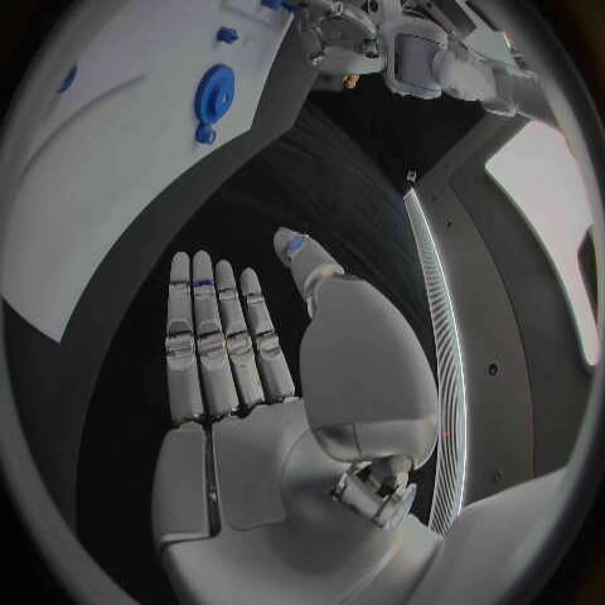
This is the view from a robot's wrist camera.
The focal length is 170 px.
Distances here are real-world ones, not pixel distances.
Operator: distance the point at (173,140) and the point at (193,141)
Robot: 4 cm
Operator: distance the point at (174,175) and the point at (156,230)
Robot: 6 cm
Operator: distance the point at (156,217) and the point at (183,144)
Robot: 8 cm
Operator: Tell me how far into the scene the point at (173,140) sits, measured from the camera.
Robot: 11 cm
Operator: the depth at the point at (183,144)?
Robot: 13 cm
